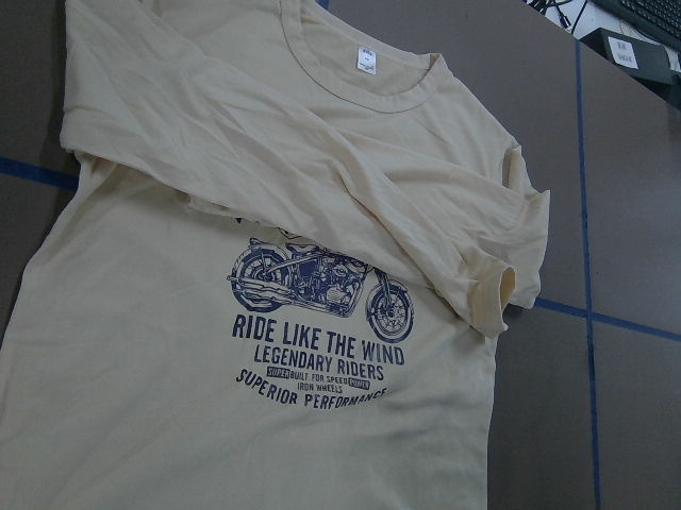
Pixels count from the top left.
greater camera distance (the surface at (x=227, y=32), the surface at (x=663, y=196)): surface at (x=663, y=196)
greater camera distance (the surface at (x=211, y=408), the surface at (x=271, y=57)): surface at (x=271, y=57)
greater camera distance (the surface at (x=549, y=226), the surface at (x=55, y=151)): surface at (x=549, y=226)
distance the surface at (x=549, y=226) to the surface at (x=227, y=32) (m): 0.414
